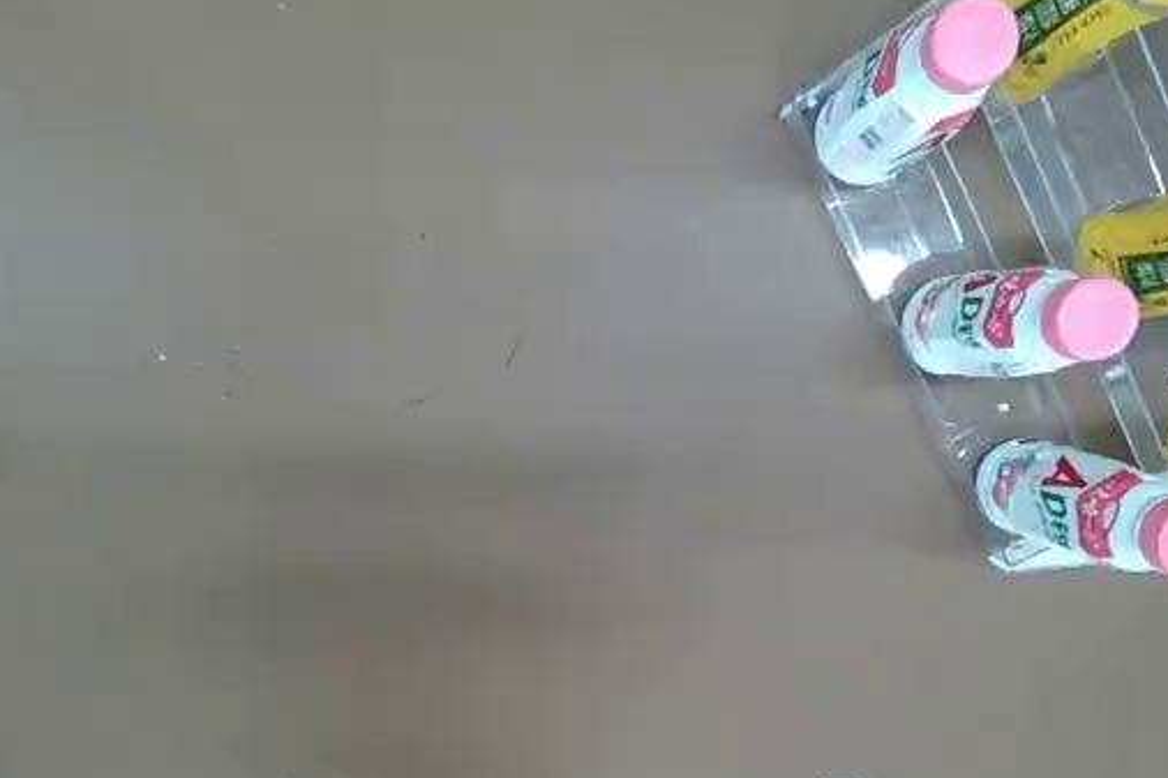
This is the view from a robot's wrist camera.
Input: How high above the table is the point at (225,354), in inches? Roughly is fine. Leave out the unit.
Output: 0
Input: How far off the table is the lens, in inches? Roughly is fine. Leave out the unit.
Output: 24
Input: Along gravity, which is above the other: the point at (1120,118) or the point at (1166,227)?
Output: point at (1166,227)
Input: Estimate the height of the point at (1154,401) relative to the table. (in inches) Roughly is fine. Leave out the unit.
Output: 1
